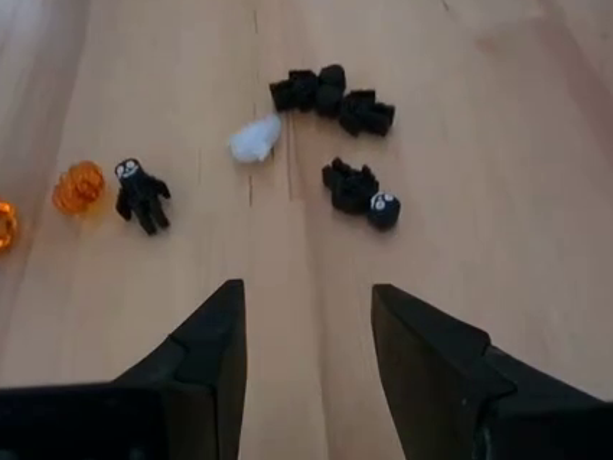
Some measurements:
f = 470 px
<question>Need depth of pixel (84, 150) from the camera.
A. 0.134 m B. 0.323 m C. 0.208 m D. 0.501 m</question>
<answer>C</answer>
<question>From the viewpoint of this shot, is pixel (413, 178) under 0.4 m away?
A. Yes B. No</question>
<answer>A</answer>
